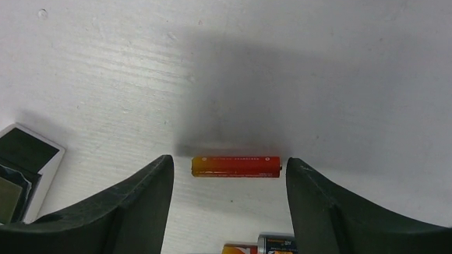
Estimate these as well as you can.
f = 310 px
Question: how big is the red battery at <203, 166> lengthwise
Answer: ~0.043 metres

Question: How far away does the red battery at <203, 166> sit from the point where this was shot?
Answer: ~0.151 metres

